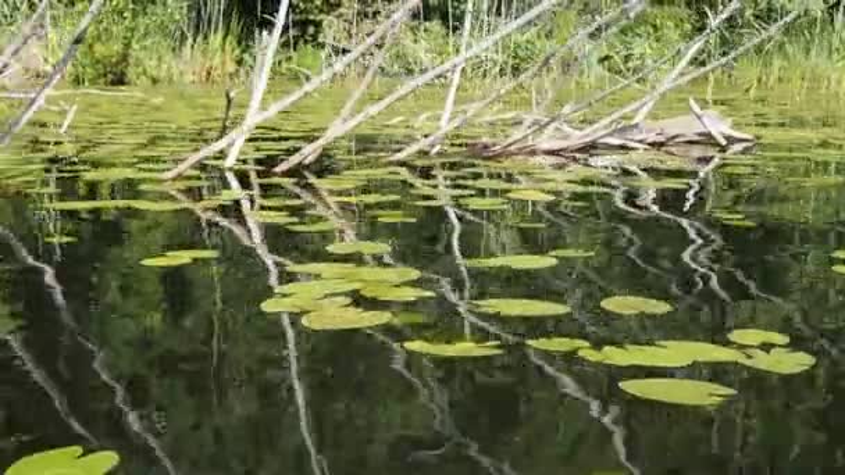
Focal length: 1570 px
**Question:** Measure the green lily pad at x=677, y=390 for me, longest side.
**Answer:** Around 0.25 m.

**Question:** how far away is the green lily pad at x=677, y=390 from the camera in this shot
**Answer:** Around 3.43 m.

